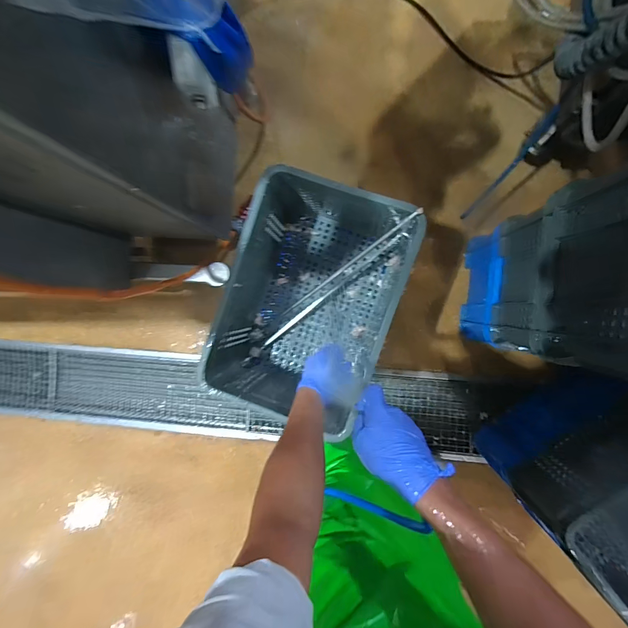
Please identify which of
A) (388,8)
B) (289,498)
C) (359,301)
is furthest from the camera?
(388,8)

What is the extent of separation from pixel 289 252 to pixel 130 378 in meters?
0.790

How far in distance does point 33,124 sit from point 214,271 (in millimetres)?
594

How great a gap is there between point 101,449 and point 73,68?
1.217m

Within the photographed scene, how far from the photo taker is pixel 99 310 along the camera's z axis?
1.270 m

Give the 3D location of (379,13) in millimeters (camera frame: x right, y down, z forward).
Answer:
(202, -928, 1008)

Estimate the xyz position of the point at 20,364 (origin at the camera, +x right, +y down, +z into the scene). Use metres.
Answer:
(-1.107, 0.192, 1.230)

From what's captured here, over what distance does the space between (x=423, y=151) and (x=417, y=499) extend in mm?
1015

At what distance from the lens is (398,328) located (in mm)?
1079

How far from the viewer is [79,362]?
1185mm

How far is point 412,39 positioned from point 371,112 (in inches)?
10.06

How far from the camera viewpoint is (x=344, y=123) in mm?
1032

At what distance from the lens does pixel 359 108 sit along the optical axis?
1.027 metres

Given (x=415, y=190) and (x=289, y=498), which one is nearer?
(x=289, y=498)

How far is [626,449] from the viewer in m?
0.694

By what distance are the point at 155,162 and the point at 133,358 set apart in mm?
824

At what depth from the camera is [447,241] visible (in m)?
1.023

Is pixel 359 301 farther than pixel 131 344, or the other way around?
pixel 131 344

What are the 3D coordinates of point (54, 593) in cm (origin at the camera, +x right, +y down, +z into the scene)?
(-98.0, 105.6, 123.1)

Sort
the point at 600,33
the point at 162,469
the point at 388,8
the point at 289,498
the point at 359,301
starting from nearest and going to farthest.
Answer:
the point at 289,498, the point at 600,33, the point at 359,301, the point at 388,8, the point at 162,469

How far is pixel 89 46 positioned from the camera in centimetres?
42.8

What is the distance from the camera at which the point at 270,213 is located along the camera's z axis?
2.398 ft
